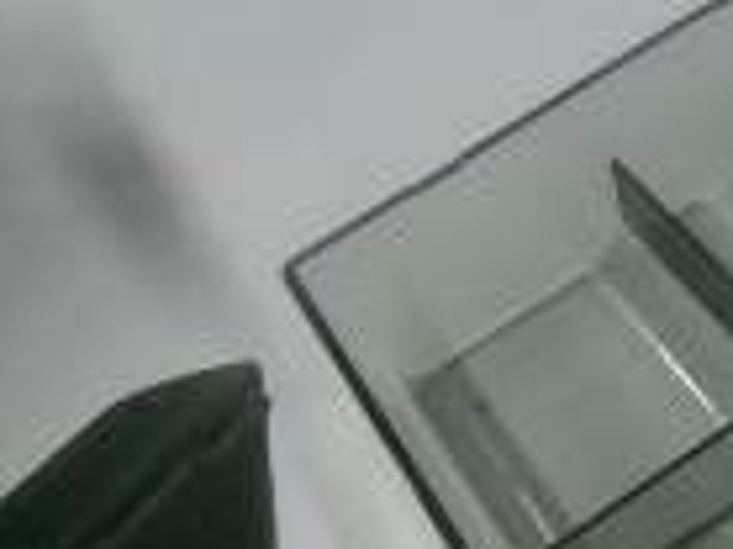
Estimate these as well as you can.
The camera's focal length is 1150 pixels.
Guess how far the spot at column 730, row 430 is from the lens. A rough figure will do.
7 inches
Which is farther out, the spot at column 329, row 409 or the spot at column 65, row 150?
The spot at column 65, row 150
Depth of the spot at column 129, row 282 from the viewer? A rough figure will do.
11 inches
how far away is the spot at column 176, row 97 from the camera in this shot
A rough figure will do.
12 inches
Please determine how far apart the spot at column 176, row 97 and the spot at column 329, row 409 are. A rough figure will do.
4 inches
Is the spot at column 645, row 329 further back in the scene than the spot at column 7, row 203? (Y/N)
N
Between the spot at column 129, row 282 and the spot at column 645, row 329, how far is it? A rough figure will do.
5 inches
